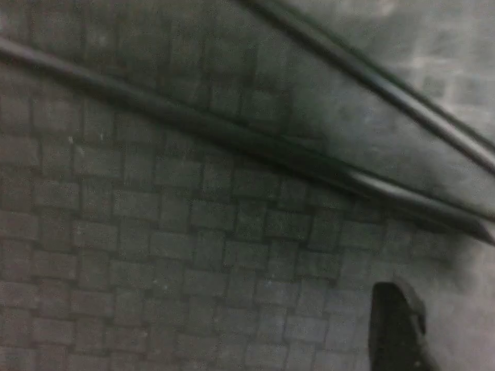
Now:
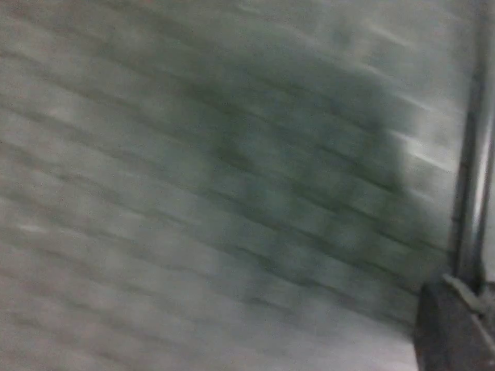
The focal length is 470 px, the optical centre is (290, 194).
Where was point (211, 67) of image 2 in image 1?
out of view
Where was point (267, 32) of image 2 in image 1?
out of view
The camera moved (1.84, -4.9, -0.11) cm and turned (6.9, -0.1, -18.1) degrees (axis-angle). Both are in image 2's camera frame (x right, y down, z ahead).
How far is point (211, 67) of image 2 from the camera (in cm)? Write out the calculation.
Same point in image 1: out of view, so can't triangulate
Depth by eye ≈ 11.2 cm
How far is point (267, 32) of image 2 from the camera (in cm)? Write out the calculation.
Same point in image 1: out of view, so can't triangulate
Depth by eye ≈ 11.0 cm
